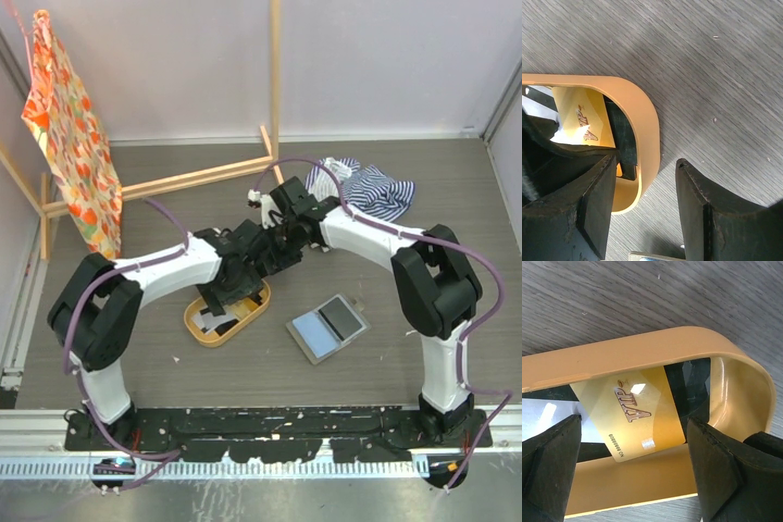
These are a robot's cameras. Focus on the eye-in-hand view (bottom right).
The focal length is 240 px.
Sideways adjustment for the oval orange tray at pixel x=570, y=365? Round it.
Left by 3 centimeters
